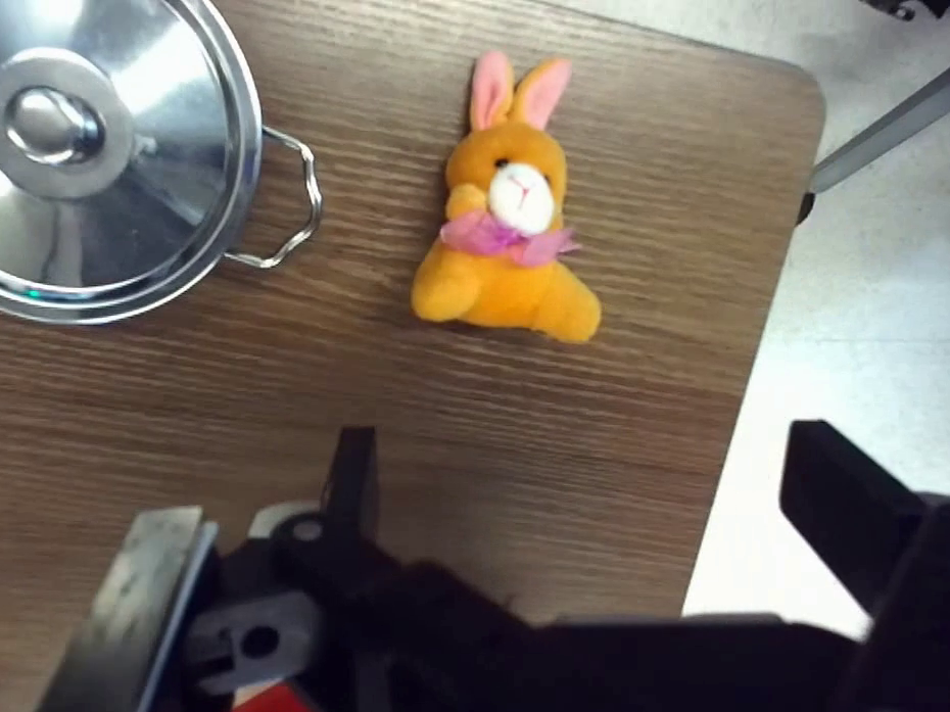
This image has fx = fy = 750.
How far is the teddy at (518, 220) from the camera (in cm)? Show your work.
Actual span ≈ 8.2 cm
Endpoints: (502, 328), (543, 60)
Span in pixels = sqrt((543 - 502)^2 + (328 - 60)^2) = 271 px
Distance from the camera = focal length * actual span / span in pixels = 750 * 8.2 / 271 = 22.7 cm
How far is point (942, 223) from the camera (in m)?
1.00
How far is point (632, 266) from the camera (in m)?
0.25
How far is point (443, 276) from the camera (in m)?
0.22
